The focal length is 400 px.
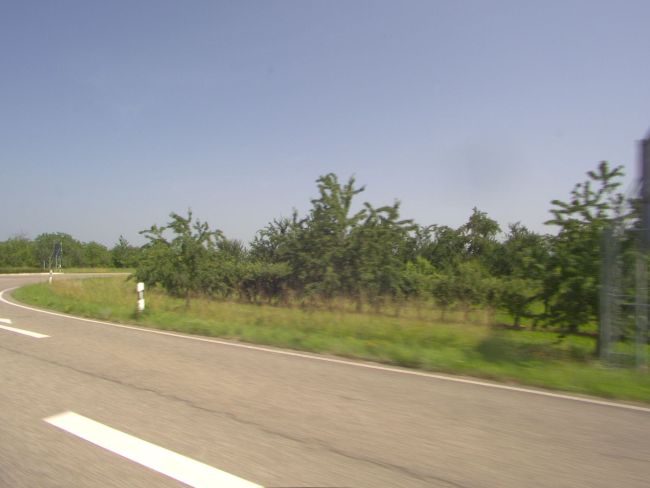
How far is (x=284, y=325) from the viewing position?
31.8ft

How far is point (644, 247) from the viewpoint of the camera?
7.04 m

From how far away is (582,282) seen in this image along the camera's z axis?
12.4 metres

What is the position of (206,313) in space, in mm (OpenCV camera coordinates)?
(-3429, 1926, 11279)

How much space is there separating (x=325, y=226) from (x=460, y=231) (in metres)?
26.9

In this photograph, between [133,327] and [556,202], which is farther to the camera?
[556,202]

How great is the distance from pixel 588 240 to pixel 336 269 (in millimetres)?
9635

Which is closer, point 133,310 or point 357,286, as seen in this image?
point 133,310

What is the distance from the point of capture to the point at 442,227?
33.6 metres

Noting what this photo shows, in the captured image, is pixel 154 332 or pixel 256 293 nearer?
pixel 154 332

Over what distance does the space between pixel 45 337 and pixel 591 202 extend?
16774 mm

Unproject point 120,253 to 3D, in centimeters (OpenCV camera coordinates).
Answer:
(-3462, 150, 6562)

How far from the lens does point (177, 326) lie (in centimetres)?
924

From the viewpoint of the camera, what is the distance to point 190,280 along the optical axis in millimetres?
18668

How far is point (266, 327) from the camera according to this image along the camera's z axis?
32.0ft

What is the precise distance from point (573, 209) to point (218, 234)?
16.2 m

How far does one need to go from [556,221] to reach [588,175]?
6.90 feet

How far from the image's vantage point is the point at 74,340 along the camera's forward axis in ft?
24.8

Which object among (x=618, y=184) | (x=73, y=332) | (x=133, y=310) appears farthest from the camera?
(x=618, y=184)

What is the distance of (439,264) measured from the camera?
3453 cm

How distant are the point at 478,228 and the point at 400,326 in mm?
35819

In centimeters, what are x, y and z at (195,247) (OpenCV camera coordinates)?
(-626, 19, 1898)

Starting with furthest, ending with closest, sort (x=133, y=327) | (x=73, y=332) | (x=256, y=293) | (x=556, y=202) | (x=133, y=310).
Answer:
(x=256, y=293)
(x=556, y=202)
(x=133, y=310)
(x=133, y=327)
(x=73, y=332)
